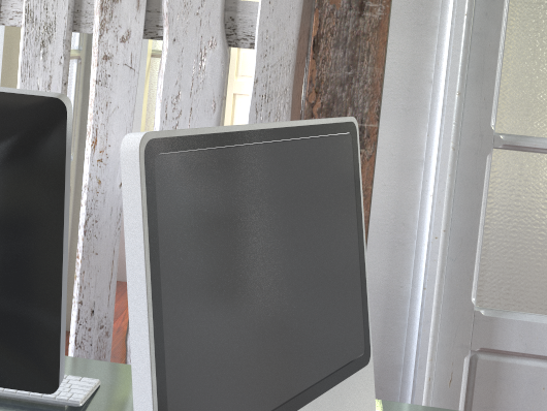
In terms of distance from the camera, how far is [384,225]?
7.37ft

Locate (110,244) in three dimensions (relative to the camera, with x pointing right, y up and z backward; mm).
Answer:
(-416, -98, -2353)

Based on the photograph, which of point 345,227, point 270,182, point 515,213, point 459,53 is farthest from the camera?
point 515,213

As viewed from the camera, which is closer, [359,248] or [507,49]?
[359,248]

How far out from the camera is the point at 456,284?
2304mm

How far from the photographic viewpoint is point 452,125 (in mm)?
2170

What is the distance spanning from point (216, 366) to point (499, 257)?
1.49 meters

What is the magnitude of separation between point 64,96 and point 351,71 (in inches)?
45.4

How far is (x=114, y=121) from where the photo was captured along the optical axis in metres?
2.30

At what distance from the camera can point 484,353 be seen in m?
2.35

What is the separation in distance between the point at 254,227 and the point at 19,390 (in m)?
0.60

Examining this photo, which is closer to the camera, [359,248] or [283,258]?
[283,258]

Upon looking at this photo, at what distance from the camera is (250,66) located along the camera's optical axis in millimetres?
5705

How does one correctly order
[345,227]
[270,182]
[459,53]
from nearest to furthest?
[270,182]
[345,227]
[459,53]

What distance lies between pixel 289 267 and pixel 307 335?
0.09 m

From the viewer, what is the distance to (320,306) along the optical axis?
1136 mm

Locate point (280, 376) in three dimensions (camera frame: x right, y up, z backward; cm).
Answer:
(1, -19, -105)

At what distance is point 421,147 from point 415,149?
16 mm

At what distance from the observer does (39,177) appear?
1.16 meters

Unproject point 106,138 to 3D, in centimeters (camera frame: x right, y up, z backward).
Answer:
(-42, 17, -231)

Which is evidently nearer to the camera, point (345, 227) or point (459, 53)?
point (345, 227)

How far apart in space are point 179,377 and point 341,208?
0.39m

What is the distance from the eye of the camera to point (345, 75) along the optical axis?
2.19m
